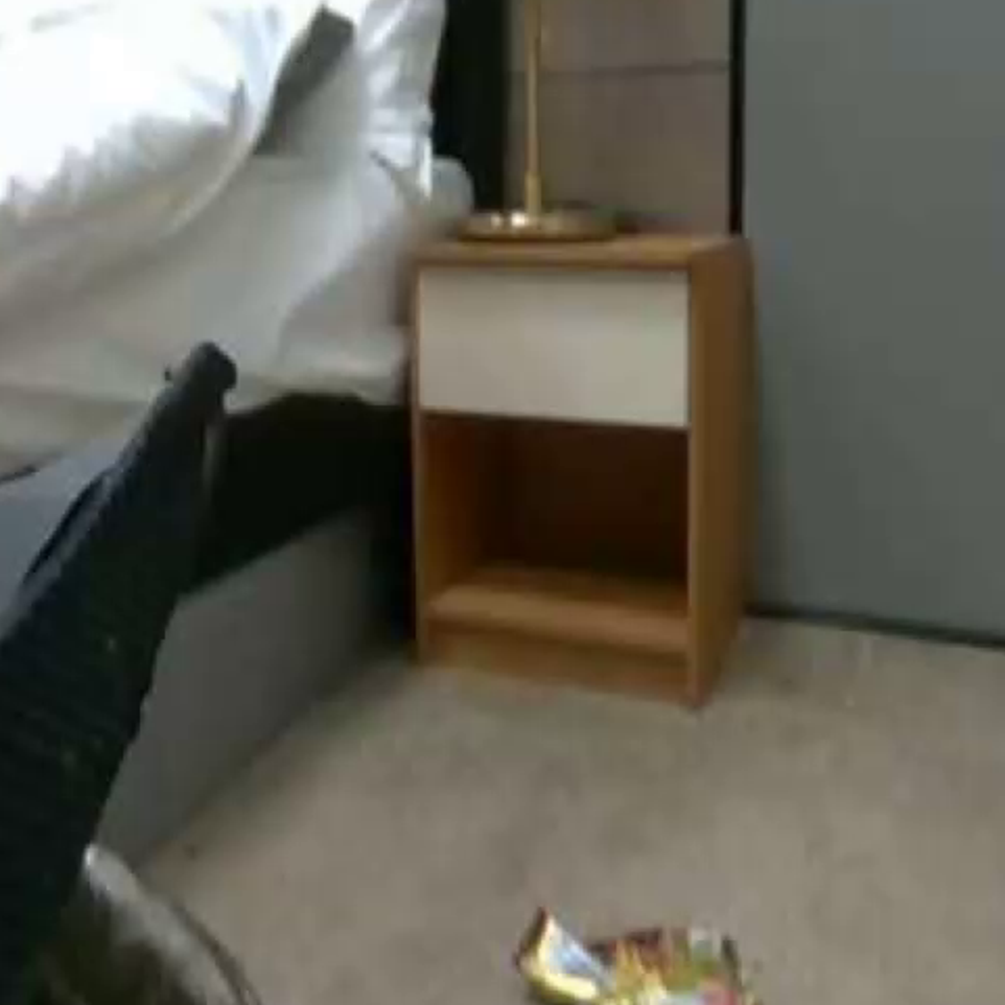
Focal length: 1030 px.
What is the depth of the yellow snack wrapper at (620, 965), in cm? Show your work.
True span ≈ 18.3 cm
Edge pixels: (521, 942), (753, 997)
Span in the image = sqrt((753 - 521)^2 + (997 - 942)^2) = 238 px
Distance = focal length * true span / span in the image = 1030 * 18.3 / 238 = 79.2 cm
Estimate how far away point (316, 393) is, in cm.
124.3
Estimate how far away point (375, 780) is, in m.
1.099
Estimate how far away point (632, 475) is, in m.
1.553
